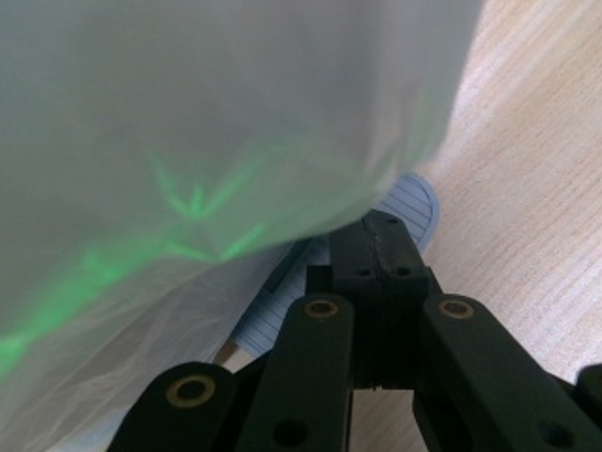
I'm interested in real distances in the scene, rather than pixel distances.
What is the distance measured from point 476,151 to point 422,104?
0.079 ft

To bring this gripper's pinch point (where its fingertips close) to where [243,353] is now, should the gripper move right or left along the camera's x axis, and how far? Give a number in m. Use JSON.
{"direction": "left", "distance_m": 0.033}

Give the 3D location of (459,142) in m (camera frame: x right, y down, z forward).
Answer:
(0.051, -0.027, 0.127)

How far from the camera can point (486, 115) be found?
0.128 meters

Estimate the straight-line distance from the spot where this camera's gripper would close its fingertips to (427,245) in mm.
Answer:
20

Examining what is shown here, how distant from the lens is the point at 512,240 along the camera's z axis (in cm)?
11.3

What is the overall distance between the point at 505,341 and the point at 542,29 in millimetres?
126

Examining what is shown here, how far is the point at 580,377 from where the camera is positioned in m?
0.053

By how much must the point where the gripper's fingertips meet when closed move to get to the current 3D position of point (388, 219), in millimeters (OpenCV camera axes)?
(4, -8, -9)

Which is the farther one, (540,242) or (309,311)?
(540,242)

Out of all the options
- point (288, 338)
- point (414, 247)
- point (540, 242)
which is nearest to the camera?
point (288, 338)

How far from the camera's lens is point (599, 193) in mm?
111

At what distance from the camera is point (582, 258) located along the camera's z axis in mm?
106

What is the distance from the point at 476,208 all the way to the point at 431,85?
0.149ft

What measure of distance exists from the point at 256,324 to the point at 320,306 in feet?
0.133

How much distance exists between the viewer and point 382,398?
0.104 metres

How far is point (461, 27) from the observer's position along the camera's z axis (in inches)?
5.44

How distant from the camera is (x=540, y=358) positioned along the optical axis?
10.0 cm

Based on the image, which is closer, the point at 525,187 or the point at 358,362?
the point at 358,362

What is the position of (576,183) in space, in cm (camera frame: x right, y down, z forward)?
(8.1, -1.2, 11.3)

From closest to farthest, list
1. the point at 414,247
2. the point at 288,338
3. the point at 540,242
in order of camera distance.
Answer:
the point at 288,338, the point at 414,247, the point at 540,242

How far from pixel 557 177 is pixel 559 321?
0.139 feet

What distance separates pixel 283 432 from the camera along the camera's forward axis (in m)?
0.046

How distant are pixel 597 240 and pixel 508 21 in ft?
0.272

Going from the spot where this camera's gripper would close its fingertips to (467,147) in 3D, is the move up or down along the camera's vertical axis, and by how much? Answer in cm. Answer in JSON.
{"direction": "up", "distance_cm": 3.1}

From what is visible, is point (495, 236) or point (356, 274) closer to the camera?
point (356, 274)

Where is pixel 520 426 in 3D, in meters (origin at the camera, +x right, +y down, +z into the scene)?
(0.024, 0.022, 0.043)
